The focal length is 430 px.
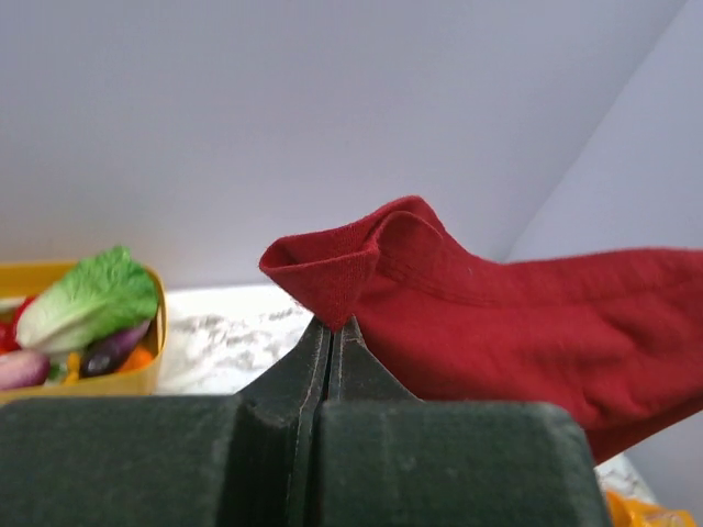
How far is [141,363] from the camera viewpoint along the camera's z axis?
2.036 ft

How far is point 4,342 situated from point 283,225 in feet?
1.451

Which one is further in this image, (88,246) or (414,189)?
(414,189)

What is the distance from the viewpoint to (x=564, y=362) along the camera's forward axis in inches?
9.64

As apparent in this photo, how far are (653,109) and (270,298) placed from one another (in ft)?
2.613

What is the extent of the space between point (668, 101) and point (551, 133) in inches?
7.53

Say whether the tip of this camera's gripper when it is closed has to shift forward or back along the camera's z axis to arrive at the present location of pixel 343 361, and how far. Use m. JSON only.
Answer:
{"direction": "back", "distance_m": 0.051}

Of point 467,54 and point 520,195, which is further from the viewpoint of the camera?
point 520,195

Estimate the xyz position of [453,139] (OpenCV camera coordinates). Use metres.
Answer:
(0.178, -0.233, 0.776)

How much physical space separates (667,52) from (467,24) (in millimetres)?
405

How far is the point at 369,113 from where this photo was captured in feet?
2.223

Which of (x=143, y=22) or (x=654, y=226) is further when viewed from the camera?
(x=654, y=226)

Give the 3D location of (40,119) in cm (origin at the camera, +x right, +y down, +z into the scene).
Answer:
(-38.8, -18.5, 52.5)

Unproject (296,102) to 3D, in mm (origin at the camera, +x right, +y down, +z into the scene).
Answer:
(-85, -241, 623)

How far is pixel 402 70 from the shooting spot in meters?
0.643

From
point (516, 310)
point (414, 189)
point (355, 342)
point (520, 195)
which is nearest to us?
point (355, 342)

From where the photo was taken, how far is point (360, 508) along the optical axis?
0.094 ft

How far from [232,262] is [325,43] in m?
0.420

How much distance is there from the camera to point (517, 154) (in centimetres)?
85.9

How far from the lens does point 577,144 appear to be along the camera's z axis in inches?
35.17

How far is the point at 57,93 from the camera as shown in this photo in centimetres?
51.2

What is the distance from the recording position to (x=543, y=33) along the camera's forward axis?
677mm

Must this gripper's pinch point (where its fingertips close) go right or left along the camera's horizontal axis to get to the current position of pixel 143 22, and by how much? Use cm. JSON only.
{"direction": "left", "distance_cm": 23.7}

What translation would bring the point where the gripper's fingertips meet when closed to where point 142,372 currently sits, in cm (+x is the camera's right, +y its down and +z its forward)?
(-27.2, 11.7, 41.0)

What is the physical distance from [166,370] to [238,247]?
0.243m

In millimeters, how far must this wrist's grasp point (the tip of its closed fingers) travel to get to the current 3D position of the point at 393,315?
53

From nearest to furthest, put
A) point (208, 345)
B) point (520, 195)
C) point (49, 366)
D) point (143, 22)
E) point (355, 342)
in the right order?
1. point (355, 342)
2. point (143, 22)
3. point (49, 366)
4. point (208, 345)
5. point (520, 195)
